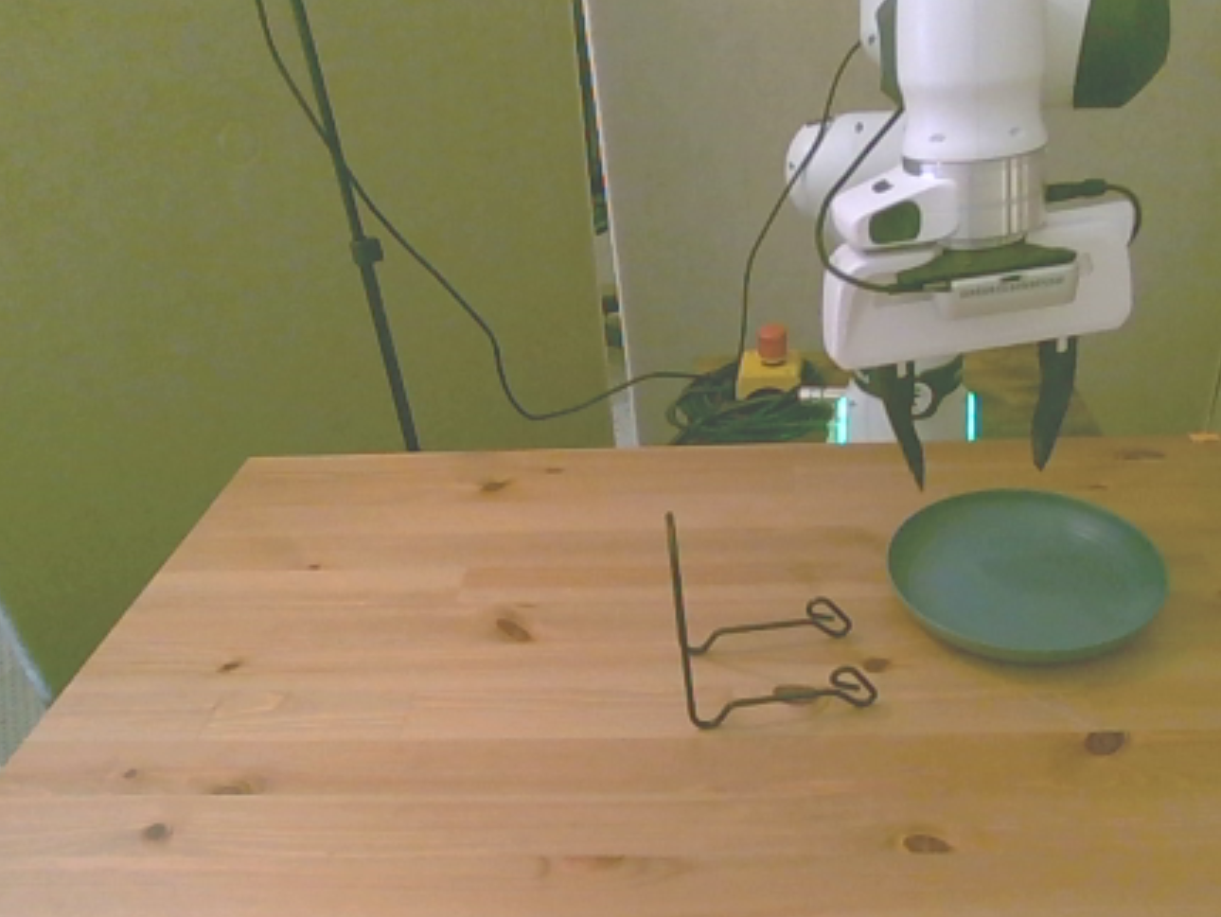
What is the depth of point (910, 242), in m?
0.67
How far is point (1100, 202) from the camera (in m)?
0.70
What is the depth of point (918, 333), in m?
0.71
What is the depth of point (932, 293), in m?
0.70
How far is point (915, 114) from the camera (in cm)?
65.0
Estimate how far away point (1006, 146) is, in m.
0.64
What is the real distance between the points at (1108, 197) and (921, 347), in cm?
14.8
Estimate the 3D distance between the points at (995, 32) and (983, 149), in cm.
6.1
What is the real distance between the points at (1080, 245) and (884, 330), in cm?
13.1
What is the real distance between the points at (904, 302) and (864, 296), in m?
0.03
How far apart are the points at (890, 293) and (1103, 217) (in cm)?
13.9
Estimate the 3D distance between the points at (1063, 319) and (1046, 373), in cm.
4.0
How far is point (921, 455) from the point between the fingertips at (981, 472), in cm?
5.3
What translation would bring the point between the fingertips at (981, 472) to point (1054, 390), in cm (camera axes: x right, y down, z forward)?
4.2, -5.3, -3.5
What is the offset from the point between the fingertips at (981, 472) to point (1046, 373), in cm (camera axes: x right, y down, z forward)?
3.4, -6.4, -4.2
